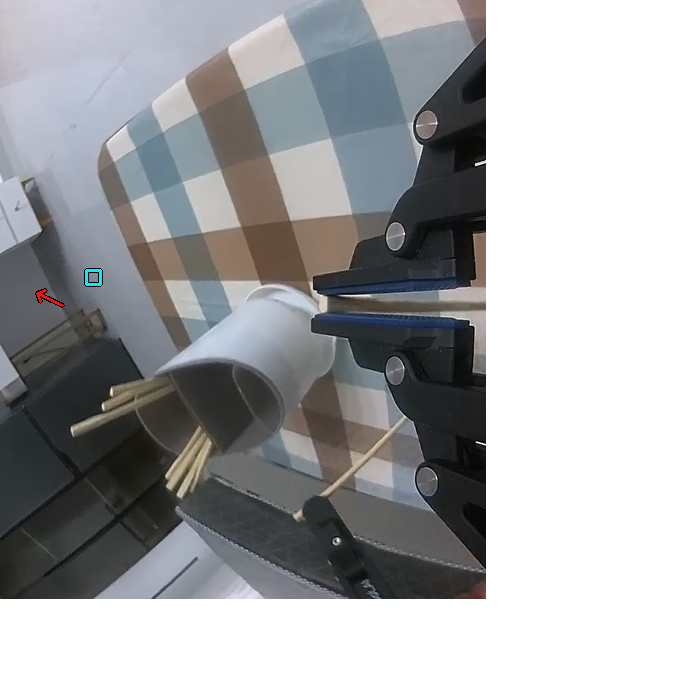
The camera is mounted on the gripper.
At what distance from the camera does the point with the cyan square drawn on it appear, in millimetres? 1686 millimeters.
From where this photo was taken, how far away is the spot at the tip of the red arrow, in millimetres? 2009 millimeters.
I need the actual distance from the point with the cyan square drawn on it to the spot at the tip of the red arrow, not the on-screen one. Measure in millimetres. 638 millimeters.
